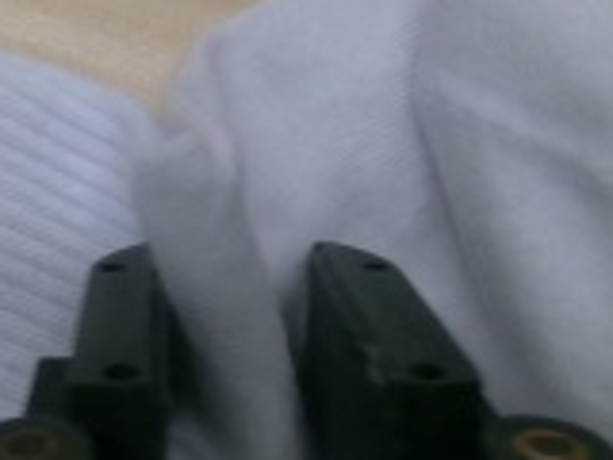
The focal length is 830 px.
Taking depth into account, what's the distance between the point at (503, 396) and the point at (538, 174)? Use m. Roughly 0.025 m.
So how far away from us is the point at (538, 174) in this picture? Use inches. Roughly 3.8 in.
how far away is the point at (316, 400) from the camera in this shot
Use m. Roughly 0.093 m.
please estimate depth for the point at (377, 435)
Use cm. Roughly 7.6 cm.
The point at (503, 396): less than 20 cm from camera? Yes.
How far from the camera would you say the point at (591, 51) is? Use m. Roughly 0.096 m.
